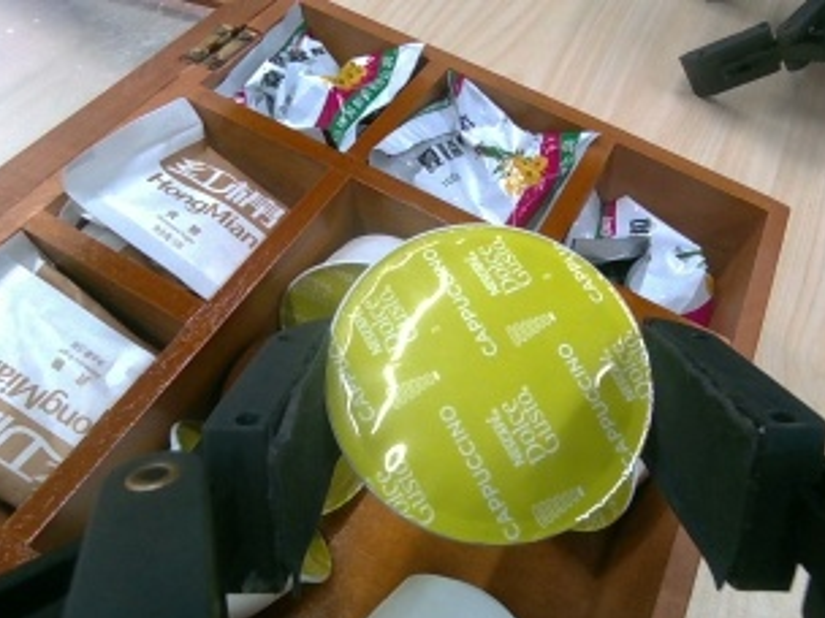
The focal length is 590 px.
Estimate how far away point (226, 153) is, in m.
0.194
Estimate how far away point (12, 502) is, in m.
0.139
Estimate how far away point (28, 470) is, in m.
0.140
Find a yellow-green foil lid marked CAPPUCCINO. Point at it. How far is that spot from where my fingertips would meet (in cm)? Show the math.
Where the fingertips would meet: pixel (482, 364), depth ~ 11.4 cm
Yellow-green foil lid marked CAPPUCCINO: pixel (489, 372), depth ~ 8.6 cm
Forward = object depth - fingertip depth = 8.6 - 11.4 = -2.8 cm
Right of the fingertips ~ -0.1 cm
Down from the fingertips ~ -0.1 cm
Total distance = sqrt(forward**2 + right**2 + down**2) = sqrt((-2.8)**2 + (-0.1)**2 + (-0.1)**2) = 2.8 cm
